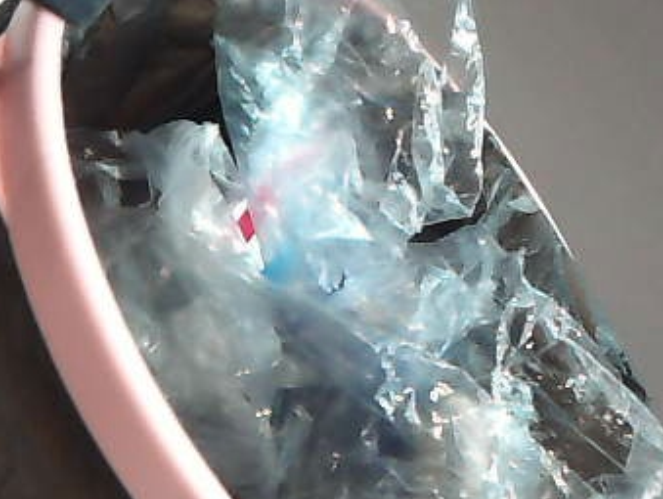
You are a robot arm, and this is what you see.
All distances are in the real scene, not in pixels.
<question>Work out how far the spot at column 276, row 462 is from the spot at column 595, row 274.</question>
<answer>51.5 centimetres.</answer>
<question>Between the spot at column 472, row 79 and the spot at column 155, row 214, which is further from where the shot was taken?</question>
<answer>The spot at column 472, row 79.</answer>
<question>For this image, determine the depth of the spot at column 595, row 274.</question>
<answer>67.4 centimetres.</answer>
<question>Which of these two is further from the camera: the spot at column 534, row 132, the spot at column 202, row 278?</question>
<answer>The spot at column 534, row 132.</answer>
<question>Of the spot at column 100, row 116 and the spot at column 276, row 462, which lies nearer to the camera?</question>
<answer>The spot at column 276, row 462.</answer>
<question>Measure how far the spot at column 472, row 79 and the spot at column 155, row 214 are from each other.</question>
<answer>10.1 centimetres.</answer>
